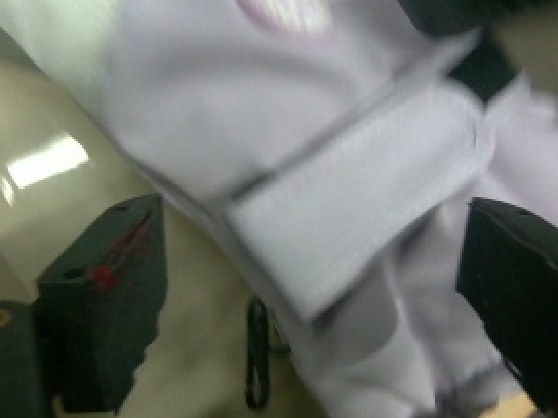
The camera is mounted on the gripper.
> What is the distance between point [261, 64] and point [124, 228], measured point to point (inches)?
1.6in
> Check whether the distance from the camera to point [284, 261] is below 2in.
no
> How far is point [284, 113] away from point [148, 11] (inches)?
1.3in
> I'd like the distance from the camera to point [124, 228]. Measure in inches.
3.2in
